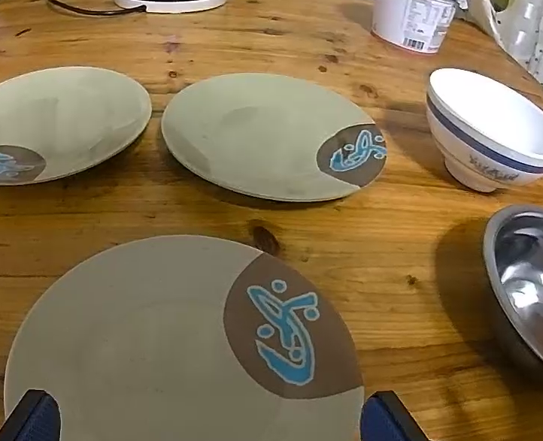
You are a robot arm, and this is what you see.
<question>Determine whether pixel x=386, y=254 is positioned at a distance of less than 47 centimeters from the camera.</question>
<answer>yes</answer>
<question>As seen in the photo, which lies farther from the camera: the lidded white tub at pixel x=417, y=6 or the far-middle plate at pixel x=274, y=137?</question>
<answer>the lidded white tub</answer>
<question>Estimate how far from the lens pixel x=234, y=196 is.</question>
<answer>approx. 27.7 centimeters</answer>
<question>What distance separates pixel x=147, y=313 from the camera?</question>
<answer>approx. 20.3 centimeters</answer>
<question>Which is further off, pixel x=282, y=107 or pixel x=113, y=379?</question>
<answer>pixel x=282, y=107</answer>
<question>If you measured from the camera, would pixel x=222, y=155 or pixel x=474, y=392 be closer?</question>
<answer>pixel x=474, y=392</answer>
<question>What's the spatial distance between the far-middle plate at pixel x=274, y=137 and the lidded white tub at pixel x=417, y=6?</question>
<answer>approx. 29.4 centimeters</answer>
